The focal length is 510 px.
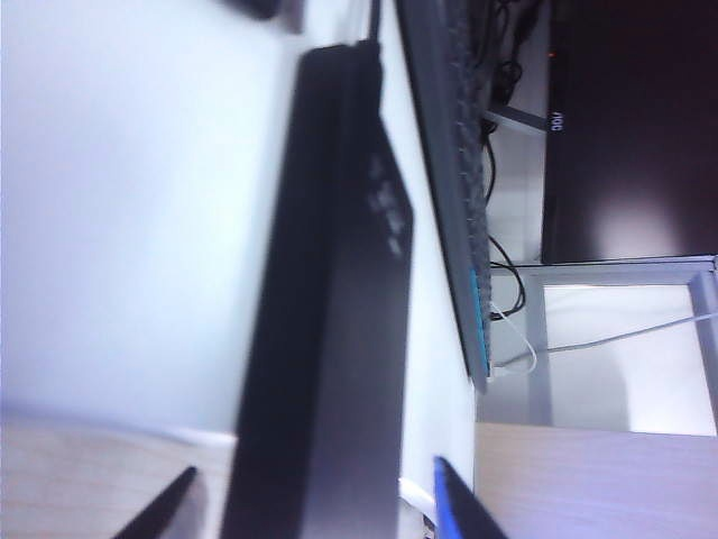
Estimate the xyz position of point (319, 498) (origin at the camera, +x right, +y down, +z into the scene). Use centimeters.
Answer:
(-0.8, 3.9, 8.7)

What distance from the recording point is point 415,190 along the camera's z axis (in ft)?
0.867

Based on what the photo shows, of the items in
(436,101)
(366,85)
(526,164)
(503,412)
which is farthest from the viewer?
(503,412)

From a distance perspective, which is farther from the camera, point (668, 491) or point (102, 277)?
point (668, 491)

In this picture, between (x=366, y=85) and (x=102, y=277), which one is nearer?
(x=102, y=277)

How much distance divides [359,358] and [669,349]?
0.853 meters

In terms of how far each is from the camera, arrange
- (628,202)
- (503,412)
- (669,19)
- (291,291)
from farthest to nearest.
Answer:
(503,412)
(628,202)
(669,19)
(291,291)

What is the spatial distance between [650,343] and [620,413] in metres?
0.128

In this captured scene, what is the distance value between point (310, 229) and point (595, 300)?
0.875 metres

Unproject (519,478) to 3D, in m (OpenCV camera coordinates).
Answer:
(0.193, 0.265, 0.652)

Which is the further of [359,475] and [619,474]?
[619,474]

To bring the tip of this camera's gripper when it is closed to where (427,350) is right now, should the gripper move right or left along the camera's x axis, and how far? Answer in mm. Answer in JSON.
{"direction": "right", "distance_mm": 44}

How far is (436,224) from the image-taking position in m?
0.332

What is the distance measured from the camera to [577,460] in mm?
648

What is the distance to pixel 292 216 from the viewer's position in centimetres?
10.1

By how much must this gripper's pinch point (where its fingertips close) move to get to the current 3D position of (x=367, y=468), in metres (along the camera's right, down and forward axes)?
(0.009, 0.007, 0.021)

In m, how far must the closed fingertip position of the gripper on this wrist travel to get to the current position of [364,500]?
0.023

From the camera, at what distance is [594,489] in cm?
63.1

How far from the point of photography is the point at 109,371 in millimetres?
63

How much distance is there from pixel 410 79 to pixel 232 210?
0.178m

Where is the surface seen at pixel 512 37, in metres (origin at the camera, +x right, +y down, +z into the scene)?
(0.140, -0.228, 0.501)

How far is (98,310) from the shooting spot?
62mm

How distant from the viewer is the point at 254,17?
0.309ft

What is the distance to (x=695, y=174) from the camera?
0.526 meters

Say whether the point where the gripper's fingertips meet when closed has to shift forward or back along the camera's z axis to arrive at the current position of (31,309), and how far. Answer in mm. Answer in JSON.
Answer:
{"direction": "back", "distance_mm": 41}

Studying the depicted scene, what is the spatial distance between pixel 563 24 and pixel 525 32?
7.1 centimetres
